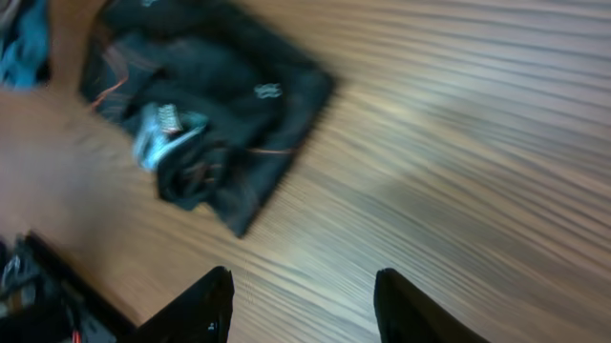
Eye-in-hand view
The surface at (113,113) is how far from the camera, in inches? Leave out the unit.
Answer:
11.1
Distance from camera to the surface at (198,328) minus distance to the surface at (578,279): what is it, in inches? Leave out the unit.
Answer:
-4.8
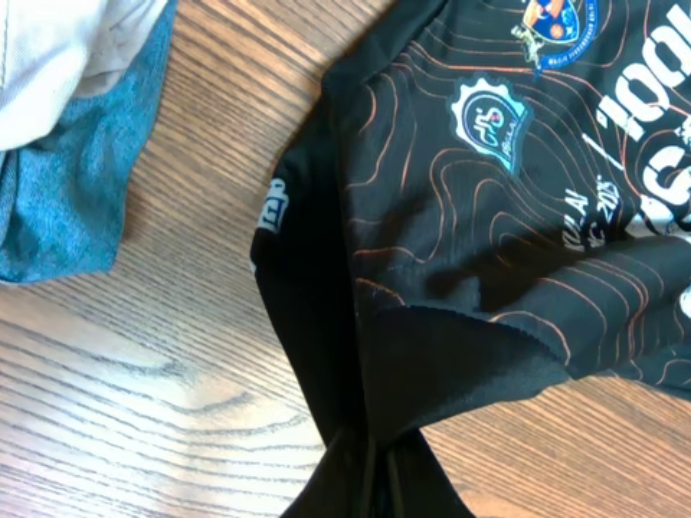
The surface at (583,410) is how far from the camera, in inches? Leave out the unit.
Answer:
10.8
